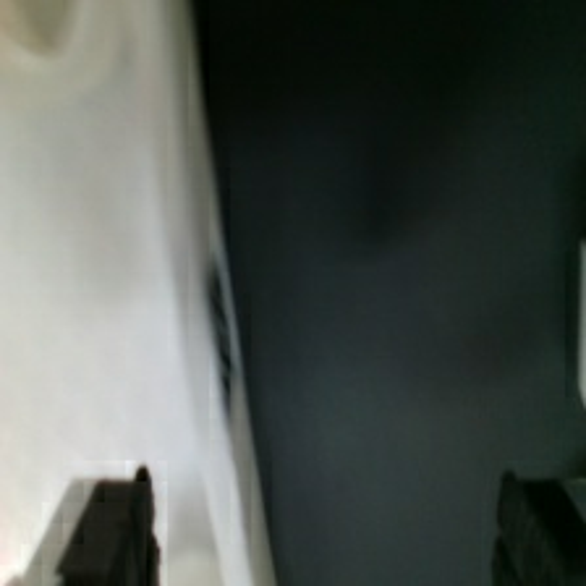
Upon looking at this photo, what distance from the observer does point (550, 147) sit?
11.9 cm

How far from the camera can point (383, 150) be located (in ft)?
0.376

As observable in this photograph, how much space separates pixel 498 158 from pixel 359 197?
0.040 m

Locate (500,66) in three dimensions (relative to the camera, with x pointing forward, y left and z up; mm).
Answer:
(113, -56, 34)

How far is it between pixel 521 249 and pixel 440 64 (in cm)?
4.2

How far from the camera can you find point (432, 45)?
0.111 meters

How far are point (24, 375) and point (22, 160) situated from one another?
0.035 metres

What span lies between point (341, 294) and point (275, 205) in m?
0.024

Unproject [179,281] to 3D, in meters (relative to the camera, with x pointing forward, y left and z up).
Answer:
(0.116, 0.033, 0.001)

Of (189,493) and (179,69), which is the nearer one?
(179,69)

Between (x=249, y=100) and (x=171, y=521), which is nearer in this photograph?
(x=249, y=100)

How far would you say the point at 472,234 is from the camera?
0.122 meters

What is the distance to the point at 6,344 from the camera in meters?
0.116

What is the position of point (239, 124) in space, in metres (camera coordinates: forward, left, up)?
(0.110, 0.015, 0.025)

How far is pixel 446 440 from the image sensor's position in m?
0.135

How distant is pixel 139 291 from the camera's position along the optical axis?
0.381 feet

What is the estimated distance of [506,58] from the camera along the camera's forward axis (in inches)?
4.45

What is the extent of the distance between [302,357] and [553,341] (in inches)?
3.15

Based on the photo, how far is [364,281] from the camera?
0.398 ft

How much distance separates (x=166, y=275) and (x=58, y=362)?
0.112 ft
